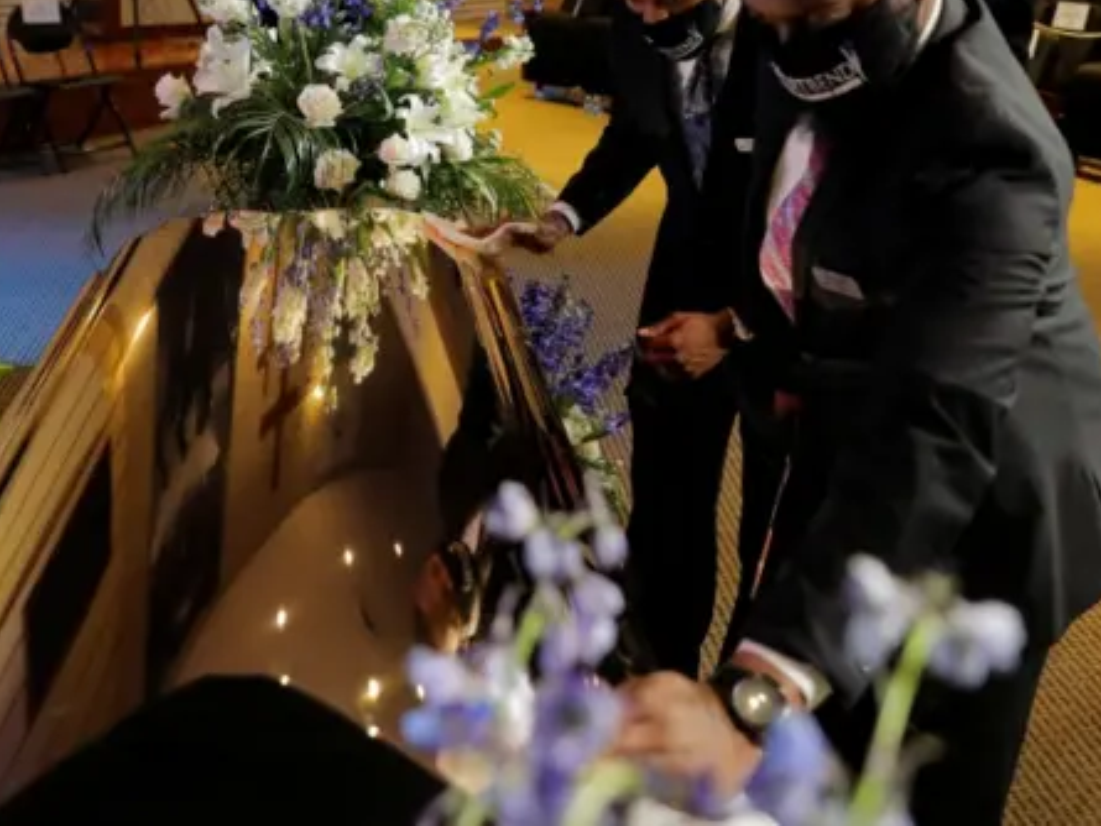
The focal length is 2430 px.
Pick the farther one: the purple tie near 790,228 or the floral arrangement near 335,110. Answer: the floral arrangement
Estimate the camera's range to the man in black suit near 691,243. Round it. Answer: about 353 centimeters
